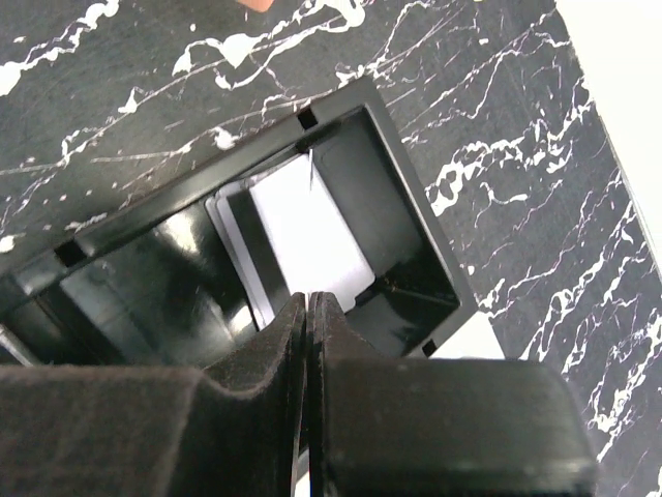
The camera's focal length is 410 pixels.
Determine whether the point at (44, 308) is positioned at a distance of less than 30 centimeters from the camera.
Yes
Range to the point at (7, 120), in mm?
172 millimeters
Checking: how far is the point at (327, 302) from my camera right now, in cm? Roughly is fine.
13 centimeters
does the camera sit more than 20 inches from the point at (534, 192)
No
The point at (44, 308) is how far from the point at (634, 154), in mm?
463 millimeters
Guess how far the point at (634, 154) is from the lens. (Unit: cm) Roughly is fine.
37 centimeters
